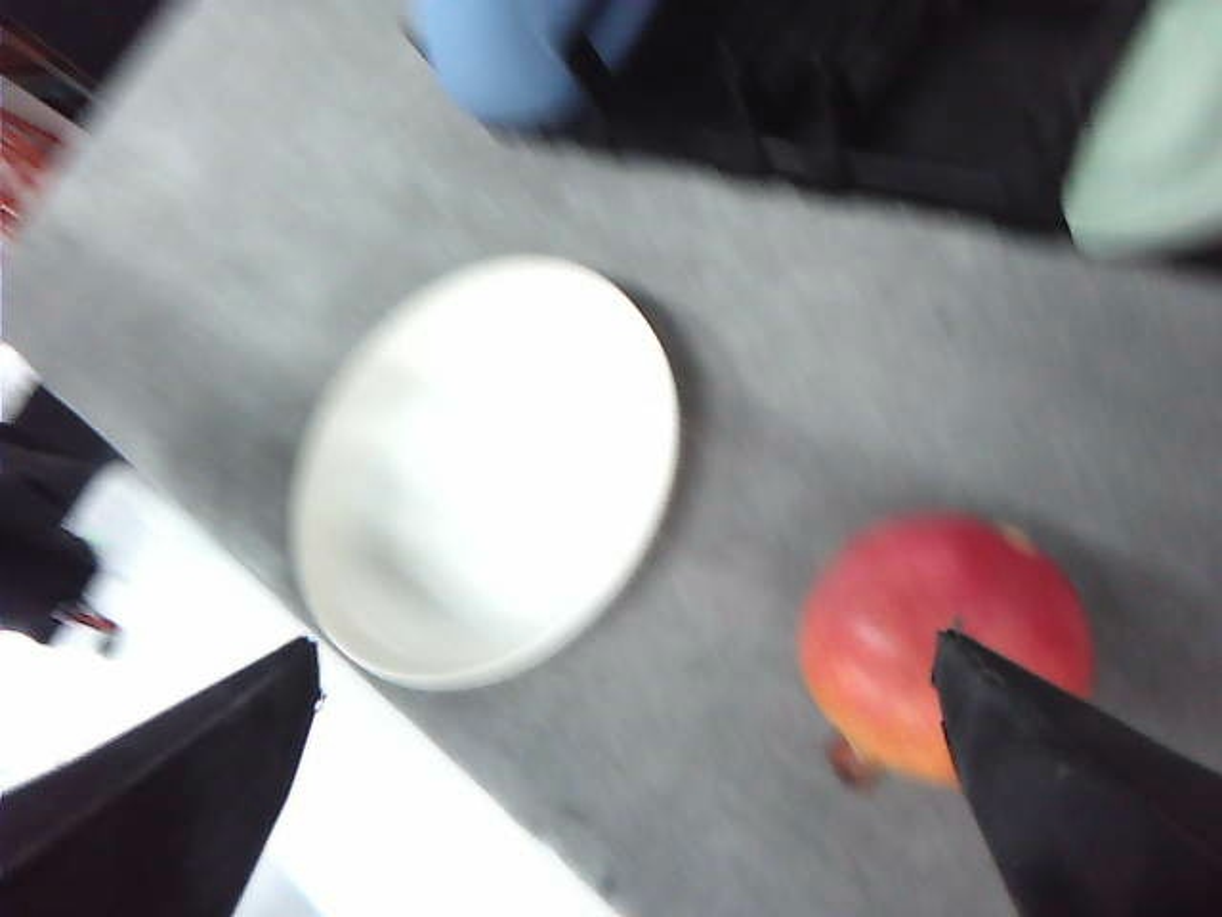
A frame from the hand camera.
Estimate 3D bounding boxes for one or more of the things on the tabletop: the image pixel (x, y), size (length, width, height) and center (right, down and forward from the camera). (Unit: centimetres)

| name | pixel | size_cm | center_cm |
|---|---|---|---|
| white bowl | [485, 472] | [19.8, 19.2, 2.3] | [-6.2, 0.2, 40.4] |

